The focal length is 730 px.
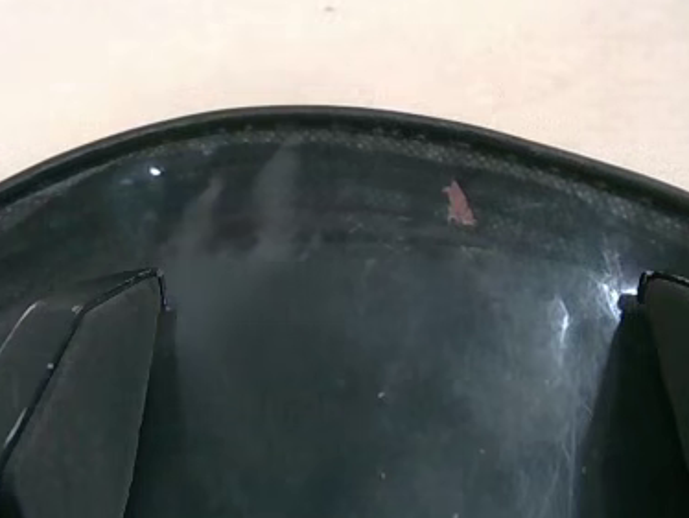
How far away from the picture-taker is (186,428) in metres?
0.097

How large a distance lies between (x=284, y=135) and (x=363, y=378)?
45mm

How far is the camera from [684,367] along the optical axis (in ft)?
0.287

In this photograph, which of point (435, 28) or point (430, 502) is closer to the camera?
point (430, 502)

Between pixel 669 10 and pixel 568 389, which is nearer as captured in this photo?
pixel 568 389

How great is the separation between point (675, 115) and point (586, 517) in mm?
73

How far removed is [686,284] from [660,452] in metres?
0.022

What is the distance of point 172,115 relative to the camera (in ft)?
0.459

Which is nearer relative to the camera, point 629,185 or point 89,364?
point 89,364

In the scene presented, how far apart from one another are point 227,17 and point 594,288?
9.4 cm

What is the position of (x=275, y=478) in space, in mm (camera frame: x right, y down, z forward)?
(-9, 28, 93)

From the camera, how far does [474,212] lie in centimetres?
11.3

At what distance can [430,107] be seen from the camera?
0.438ft

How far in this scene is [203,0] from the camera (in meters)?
0.155

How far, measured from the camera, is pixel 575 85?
0.433 feet

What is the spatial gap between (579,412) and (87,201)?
0.265ft

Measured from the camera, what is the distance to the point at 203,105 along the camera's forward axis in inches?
5.51

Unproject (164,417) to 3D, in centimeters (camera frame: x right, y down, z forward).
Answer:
(-2.4, 2.1, 9.8)

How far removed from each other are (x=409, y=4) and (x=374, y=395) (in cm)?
8.6

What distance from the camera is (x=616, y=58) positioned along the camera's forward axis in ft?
0.441

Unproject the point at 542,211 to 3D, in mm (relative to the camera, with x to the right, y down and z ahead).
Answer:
(31, -7, 112)
